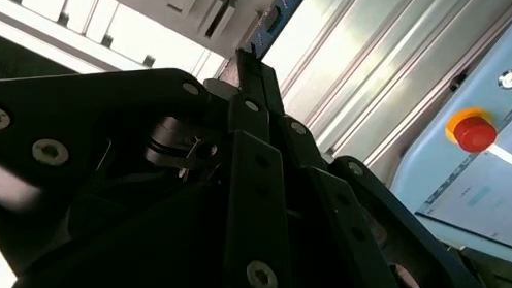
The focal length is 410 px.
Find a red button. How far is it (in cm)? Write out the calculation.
Position in the image: (475, 134)
Opposite edges: (461, 121), (488, 148)
Apparent size = sqrt((488 - 461)**2 + (148 - 121)**2) = 38 px
Real size ~ 3.0 cm
Distance from the camera = focal length * real size / apparent size = 410 * 3.0 / 38 = 32.4 cm
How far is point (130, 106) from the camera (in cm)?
9.7
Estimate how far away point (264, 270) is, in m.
0.067
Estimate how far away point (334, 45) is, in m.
0.349
